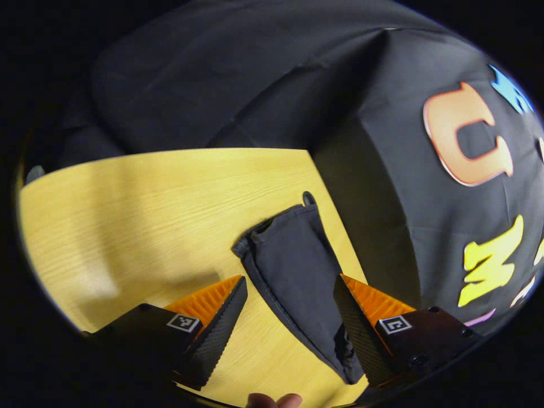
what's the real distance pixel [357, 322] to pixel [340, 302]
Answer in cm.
4.0

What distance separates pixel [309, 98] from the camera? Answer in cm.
42.2

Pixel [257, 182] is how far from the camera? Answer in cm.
31.0

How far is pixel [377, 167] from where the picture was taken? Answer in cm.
38.0

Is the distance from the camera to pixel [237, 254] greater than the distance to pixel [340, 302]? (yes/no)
yes

